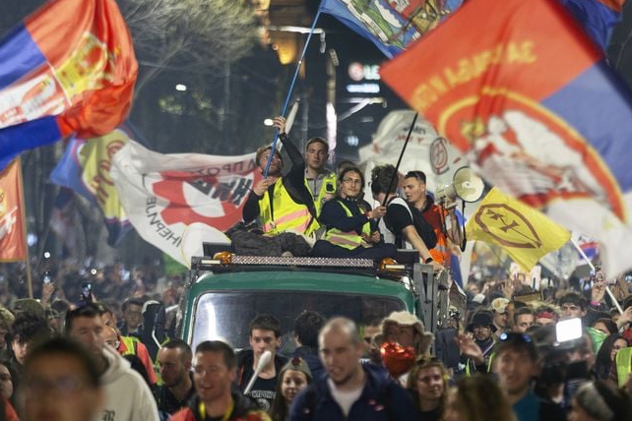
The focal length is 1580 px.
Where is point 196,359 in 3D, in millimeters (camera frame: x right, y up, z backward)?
(-602, -751, -7933)

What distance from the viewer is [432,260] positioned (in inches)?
570

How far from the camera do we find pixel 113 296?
3365 cm

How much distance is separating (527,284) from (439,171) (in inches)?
114

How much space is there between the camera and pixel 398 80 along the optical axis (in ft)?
26.3

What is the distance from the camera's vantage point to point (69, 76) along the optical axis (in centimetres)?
1166

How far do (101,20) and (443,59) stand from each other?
449 centimetres

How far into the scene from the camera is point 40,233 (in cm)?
3702

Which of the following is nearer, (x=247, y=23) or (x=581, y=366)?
(x=581, y=366)

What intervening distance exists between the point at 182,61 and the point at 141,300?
3449cm

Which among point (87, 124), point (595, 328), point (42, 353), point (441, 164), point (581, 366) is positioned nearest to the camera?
point (42, 353)

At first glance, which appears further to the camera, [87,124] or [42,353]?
[87,124]

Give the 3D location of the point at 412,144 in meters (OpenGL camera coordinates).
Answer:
(2.08, 1.43, -33.81)

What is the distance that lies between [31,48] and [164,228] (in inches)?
298

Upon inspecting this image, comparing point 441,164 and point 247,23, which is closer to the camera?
point 441,164

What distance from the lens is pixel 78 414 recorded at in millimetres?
4545

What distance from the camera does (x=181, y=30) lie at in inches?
1767

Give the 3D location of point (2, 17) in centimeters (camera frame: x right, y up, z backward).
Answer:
(-716, 442, -3577)

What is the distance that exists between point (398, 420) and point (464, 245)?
994cm

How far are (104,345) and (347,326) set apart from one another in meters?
1.43

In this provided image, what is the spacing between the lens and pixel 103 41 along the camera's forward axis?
467 inches

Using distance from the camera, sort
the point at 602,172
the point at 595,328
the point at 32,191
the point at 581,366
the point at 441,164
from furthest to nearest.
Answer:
the point at 32,191 → the point at 441,164 → the point at 595,328 → the point at 581,366 → the point at 602,172

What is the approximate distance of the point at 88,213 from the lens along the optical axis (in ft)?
160
